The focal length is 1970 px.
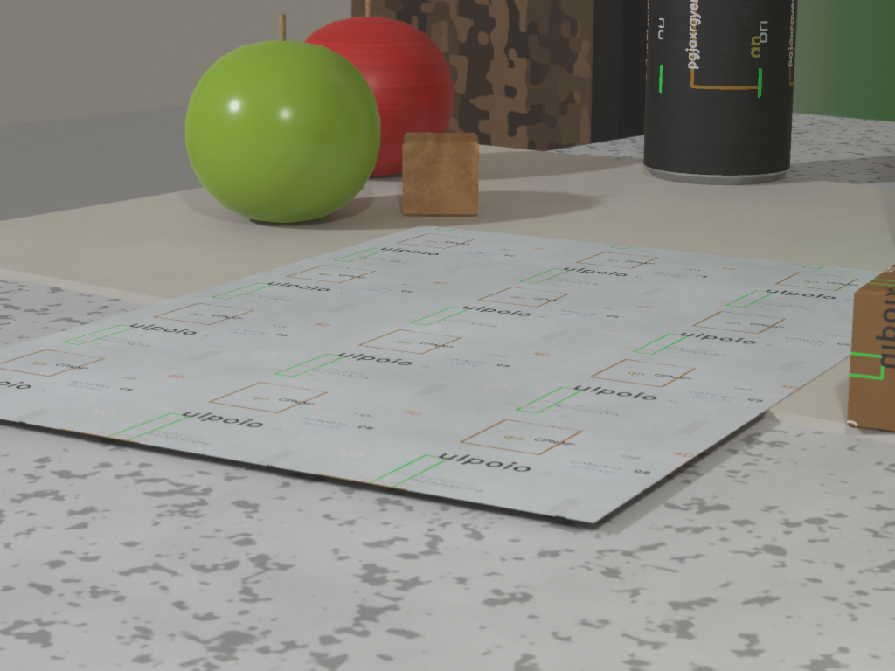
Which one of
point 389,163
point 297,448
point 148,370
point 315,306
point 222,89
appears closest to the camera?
point 297,448

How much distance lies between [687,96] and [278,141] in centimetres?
21.8

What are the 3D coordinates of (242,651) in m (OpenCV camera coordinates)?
(-0.036, 0.056, 0.348)

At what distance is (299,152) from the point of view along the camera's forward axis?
72.9 cm

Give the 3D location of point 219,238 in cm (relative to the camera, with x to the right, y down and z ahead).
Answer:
(-8.5, -3.6, 73.1)

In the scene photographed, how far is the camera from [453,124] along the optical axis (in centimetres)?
260.6

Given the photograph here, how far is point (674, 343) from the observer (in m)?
0.569

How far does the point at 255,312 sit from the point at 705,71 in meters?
0.321

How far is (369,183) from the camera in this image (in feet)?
2.850

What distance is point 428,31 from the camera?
2606 mm

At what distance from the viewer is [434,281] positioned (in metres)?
0.655

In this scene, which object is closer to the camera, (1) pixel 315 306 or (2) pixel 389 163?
(1) pixel 315 306

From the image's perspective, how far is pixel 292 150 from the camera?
0.728 metres

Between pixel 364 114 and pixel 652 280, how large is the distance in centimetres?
14.7

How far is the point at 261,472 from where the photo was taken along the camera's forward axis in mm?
454

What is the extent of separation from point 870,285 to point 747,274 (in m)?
0.190

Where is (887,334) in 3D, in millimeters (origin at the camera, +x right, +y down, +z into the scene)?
(106, 0, 474)

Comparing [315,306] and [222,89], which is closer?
[315,306]

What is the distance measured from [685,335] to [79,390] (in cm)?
18.0

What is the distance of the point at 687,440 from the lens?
0.471 m

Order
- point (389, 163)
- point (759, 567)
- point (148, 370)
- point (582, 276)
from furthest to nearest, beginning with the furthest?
point (389, 163) → point (582, 276) → point (148, 370) → point (759, 567)

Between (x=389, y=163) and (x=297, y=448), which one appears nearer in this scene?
(x=297, y=448)

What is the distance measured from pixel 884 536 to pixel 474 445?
0.102 m
